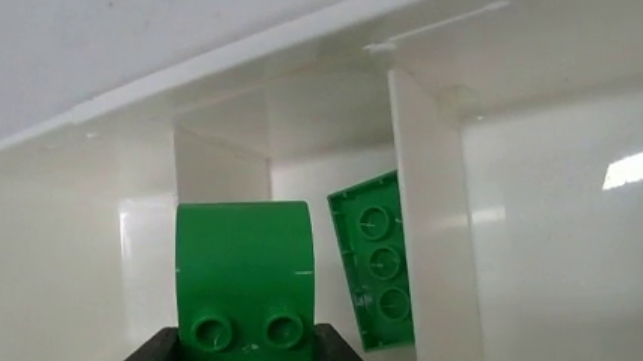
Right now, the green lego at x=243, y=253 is 2.6 centimetres from the gripper tips.
